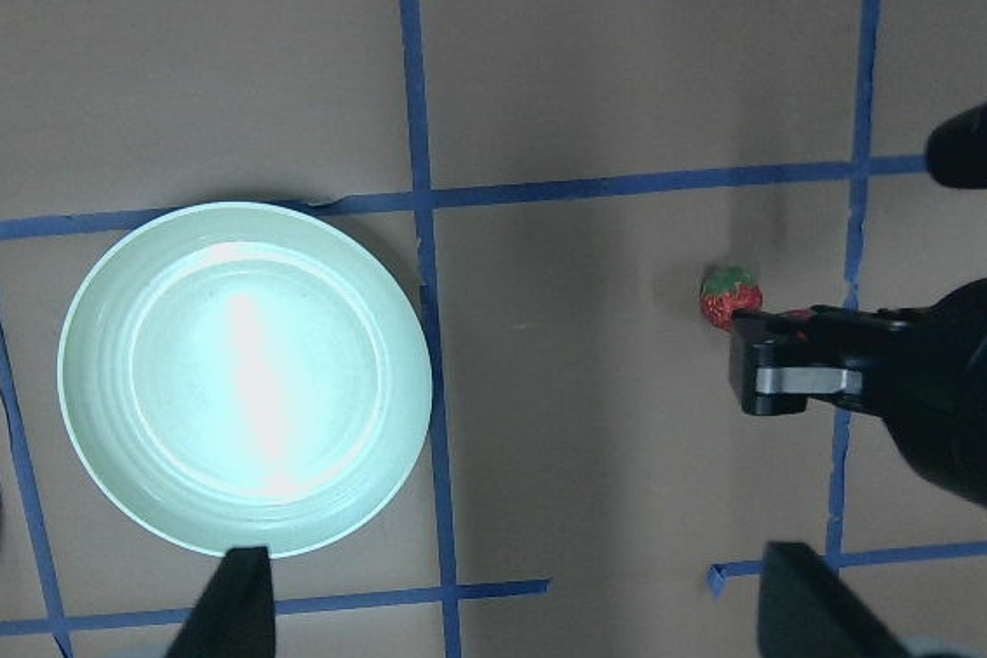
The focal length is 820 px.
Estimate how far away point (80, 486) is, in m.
0.471
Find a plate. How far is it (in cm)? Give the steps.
Location: (246, 364)
Opposite edges: (57, 373), (430, 384)
Size in the image = √((430 - 57)² + (384 - 373)²) = 373 px
True size ≈ 19.7 cm
Distance = focal length · true size / size in the image = 820 · 19.7 / 373 = 43.3 cm
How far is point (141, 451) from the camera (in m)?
0.455
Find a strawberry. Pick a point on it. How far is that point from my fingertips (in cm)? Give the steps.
Where the fingertips would meet: at (514, 567), depth ≈ 15.9 cm
Strawberry: at (730, 289), depth ≈ 43.0 cm
Forward = object depth - fingertip depth = 43.0 - 15.9 = 27.1 cm
Right of the fingertips ≈ 13.3 cm
Down from the fingertips ≈ -8.1 cm
Distance = √(forward² + right² + down²) = √(27.1² + 13.3² + (-8.1)²) = 31.3 cm
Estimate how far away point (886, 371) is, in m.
0.243
